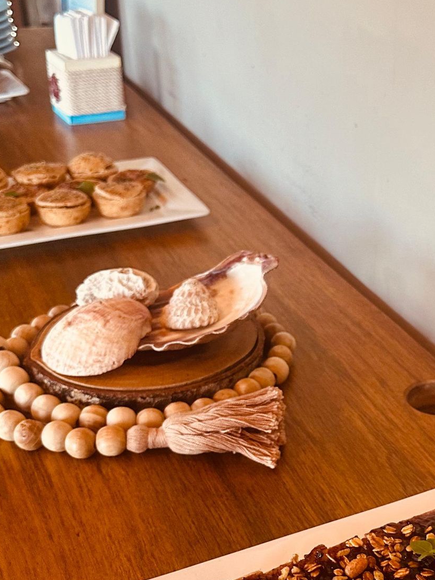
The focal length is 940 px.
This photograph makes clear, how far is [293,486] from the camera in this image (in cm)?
82

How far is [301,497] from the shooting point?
80 cm

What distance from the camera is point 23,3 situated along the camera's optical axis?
284cm

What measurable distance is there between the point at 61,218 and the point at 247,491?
55 cm

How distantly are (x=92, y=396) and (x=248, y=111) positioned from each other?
2.35 feet

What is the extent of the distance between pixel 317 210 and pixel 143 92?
2.57 ft

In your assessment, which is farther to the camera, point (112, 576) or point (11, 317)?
point (11, 317)

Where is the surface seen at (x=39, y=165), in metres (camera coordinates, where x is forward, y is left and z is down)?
(1.36, 0.24, -0.17)

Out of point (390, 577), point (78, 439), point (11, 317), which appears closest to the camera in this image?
point (390, 577)

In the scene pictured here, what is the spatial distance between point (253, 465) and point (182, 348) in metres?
0.15

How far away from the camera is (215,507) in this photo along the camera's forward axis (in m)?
0.80

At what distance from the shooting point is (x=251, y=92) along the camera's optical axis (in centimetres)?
147

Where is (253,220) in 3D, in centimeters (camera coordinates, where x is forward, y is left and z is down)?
(133, -5, -9)

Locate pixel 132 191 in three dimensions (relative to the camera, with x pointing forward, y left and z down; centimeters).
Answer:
(127, 11, -12)

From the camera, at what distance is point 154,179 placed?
134 centimetres

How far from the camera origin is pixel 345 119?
3.91 feet

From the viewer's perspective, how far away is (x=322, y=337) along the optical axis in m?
1.05

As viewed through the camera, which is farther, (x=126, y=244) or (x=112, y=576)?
(x=126, y=244)

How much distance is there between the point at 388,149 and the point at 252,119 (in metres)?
0.42

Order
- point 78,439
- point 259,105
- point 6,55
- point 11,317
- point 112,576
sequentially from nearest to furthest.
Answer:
point 112,576 → point 78,439 → point 11,317 → point 259,105 → point 6,55

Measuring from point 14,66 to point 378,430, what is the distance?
4.48 feet

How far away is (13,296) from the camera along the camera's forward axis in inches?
45.1

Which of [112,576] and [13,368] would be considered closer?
[112,576]
